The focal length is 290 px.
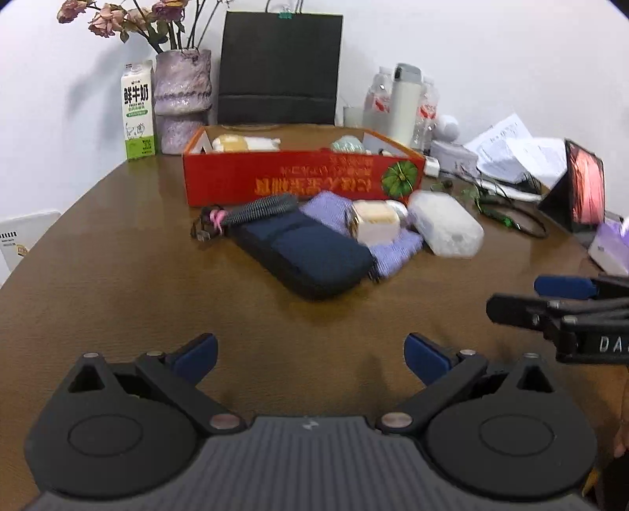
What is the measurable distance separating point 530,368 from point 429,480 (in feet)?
0.203

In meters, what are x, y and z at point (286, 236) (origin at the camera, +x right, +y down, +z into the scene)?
(-0.022, -0.023, 0.250)

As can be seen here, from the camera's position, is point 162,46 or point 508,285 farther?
point 162,46

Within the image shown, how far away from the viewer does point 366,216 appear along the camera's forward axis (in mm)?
280

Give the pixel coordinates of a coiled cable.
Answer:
(252, 212)

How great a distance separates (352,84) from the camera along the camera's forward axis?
0.644 metres

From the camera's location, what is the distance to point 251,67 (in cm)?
49.9

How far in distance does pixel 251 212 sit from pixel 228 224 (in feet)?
0.086

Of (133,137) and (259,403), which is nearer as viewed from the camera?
(259,403)

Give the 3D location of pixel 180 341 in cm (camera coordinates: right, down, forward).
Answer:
(-9.1, 5.4, 18.3)

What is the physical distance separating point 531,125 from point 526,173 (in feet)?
1.179

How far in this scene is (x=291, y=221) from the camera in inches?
10.66

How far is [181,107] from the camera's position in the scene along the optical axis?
0.502 meters

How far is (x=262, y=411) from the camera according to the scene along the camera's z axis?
0.149 metres

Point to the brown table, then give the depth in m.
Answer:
[118,275], 0.232 m

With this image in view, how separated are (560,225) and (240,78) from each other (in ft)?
2.413

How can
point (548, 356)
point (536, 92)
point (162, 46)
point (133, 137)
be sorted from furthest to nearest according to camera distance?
point (536, 92) > point (133, 137) > point (162, 46) > point (548, 356)

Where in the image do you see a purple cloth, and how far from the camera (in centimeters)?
(330, 208), 34.7 centimeters

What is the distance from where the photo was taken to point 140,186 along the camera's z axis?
0.412 m

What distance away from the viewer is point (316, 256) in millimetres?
231

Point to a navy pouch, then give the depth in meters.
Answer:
(311, 252), 0.235 meters

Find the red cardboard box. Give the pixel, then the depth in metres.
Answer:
(299, 177), 0.355 metres
